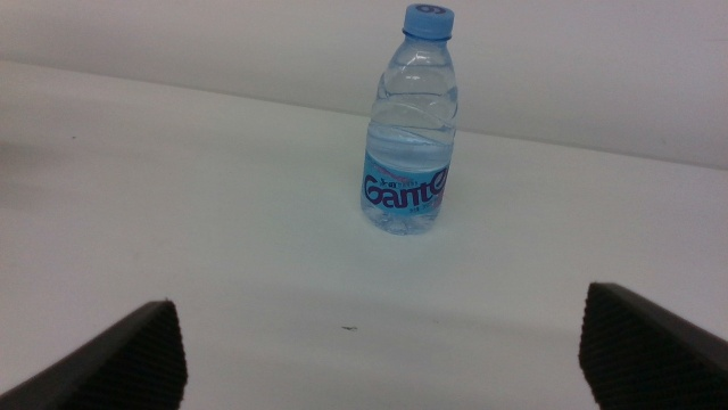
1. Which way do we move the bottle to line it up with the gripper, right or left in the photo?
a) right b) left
b)
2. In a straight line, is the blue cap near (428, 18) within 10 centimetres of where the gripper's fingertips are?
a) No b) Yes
a)
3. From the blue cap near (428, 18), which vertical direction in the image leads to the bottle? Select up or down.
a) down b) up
a)
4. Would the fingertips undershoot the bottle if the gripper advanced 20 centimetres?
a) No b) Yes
b)
